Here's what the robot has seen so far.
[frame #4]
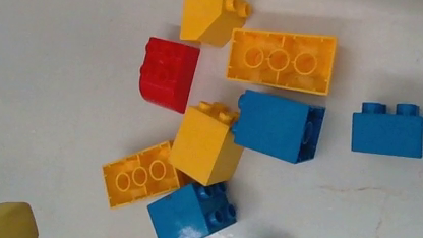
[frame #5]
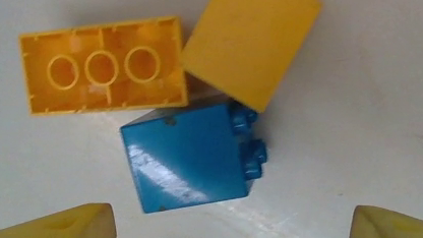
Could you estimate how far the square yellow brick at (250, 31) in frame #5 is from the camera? 12.3 cm.
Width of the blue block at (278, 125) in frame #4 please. Probably around 3.2 cm.
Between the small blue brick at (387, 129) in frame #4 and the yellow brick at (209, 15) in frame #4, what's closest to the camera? the small blue brick
